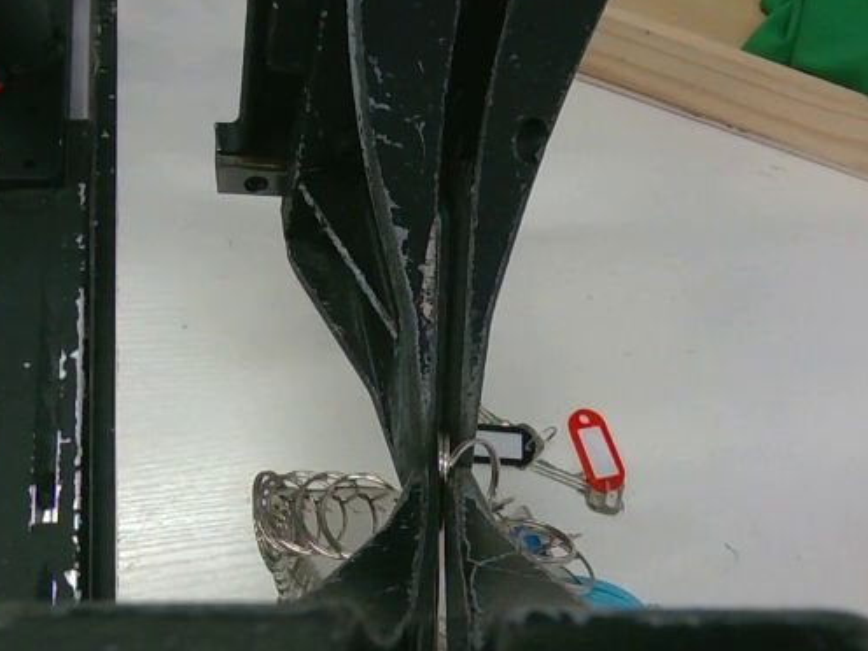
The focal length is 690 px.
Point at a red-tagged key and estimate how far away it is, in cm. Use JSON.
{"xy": [595, 445], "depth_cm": 37.2}
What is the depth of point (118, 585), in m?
0.29
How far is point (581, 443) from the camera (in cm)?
37.1
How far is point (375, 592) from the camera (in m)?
0.08
